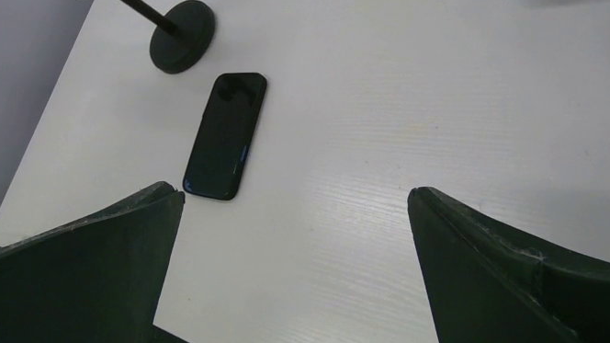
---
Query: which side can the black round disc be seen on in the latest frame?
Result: Left.
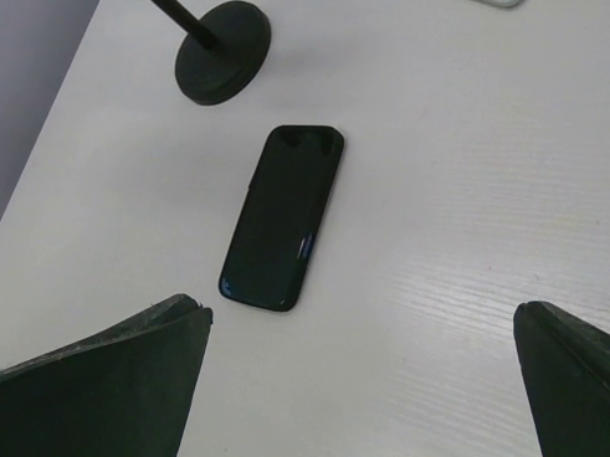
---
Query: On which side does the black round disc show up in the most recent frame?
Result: Left.
